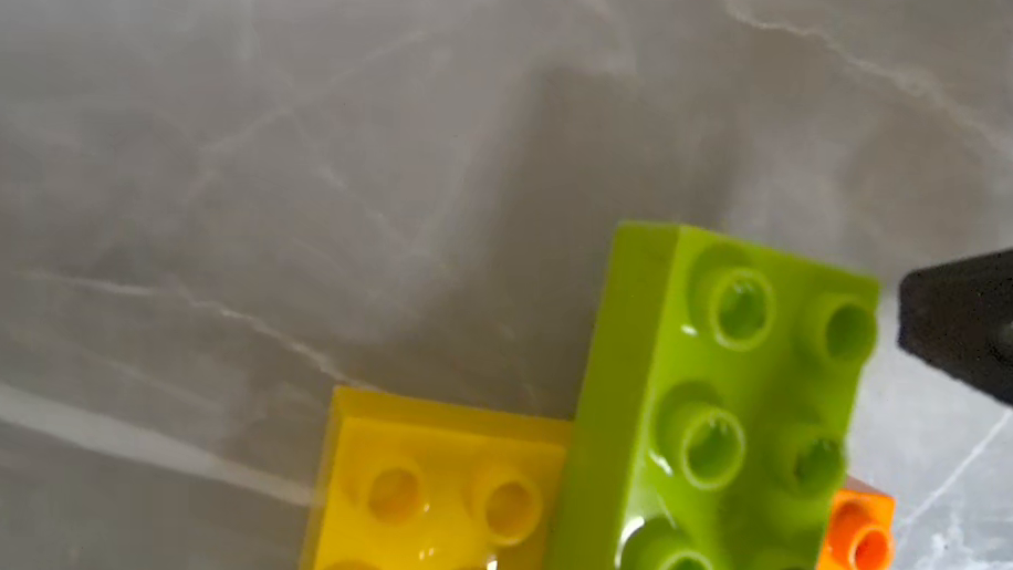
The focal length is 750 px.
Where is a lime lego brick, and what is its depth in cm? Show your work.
Position in the image: (737, 337)
Endpoints: (563, 478), (823, 536)
Span in pixels = sqrt((823 - 563)^2 + (536 - 478)^2) = 266 px
Real span: about 3.5 cm
Depth = focal length * real span / span in pixels = 750 * 3.5 / 266 = 9.9 cm
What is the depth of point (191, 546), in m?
0.111
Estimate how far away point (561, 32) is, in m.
0.122
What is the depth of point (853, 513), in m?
0.127
